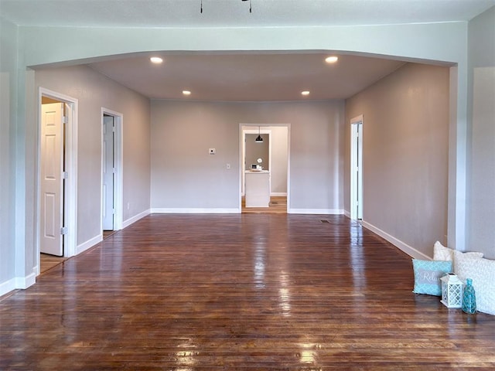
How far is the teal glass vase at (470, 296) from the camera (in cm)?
273.6
